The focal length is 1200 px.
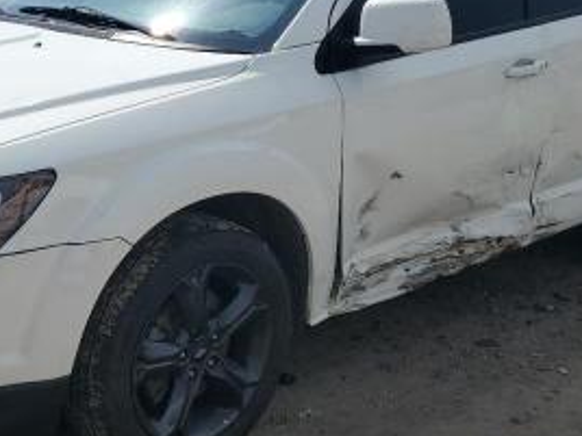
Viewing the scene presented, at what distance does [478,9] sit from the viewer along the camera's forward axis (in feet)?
15.5

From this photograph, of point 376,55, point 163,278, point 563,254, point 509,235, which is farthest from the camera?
point 563,254

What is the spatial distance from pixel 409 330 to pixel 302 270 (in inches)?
49.1

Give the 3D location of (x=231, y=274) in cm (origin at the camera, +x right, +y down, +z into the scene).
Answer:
(-19, 18, 381)

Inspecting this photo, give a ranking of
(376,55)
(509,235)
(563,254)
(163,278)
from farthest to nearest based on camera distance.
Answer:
1. (563,254)
2. (509,235)
3. (376,55)
4. (163,278)

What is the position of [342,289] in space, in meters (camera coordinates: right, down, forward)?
(0.18, 0.25, 4.28)

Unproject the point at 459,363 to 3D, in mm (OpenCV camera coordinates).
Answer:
(676, 588, 4943)

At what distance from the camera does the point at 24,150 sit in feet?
10.7

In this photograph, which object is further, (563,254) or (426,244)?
(563,254)

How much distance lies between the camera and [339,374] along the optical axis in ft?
15.6

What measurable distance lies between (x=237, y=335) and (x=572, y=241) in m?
3.03

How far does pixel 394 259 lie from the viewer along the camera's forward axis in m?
4.44

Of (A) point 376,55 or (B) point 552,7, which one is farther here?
(B) point 552,7

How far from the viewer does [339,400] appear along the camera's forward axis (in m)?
4.52

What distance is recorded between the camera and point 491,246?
4894 mm

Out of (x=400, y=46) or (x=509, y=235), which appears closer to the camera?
(x=400, y=46)

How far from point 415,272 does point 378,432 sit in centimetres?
65

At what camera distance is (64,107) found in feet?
11.3

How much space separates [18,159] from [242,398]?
3.91 feet

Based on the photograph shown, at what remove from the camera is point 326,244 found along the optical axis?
13.6 ft

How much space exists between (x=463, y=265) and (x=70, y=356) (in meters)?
1.97

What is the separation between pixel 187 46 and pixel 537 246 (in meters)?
3.01

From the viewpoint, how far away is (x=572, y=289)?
19.3 ft
